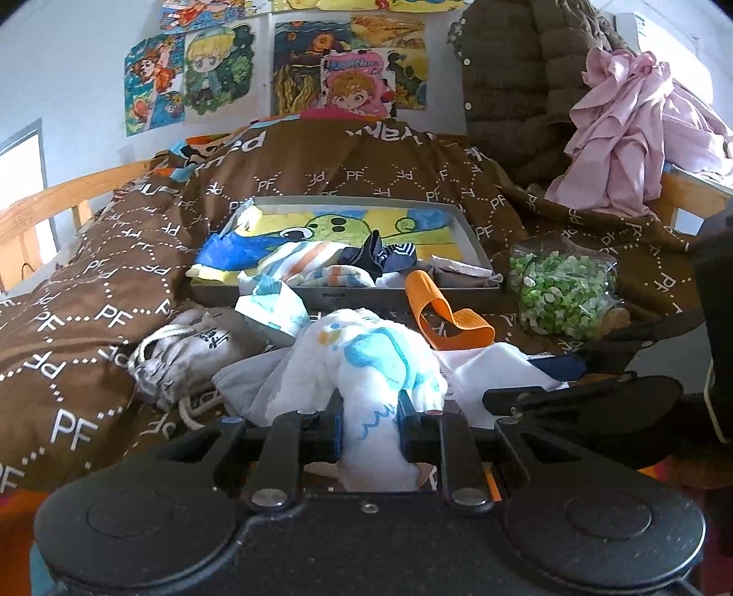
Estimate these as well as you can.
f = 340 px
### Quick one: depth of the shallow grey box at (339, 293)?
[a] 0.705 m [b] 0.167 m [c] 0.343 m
[c]

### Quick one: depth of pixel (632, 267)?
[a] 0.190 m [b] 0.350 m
[b]

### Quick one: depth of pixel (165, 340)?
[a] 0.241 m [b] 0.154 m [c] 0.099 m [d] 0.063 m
[a]

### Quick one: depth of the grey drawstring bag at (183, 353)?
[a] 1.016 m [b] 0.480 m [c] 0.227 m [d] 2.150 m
[c]

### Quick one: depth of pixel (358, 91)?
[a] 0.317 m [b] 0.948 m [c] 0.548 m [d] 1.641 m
[b]

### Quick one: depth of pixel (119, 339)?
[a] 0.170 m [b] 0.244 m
[b]

